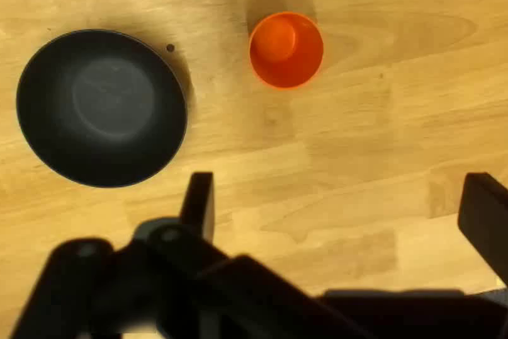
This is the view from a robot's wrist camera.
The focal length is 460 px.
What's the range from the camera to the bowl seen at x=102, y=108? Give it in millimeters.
527 mm
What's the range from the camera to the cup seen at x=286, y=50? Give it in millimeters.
519 mm
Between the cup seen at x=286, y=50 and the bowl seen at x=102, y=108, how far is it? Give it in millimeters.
218 mm
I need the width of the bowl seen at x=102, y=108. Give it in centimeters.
17.0 cm
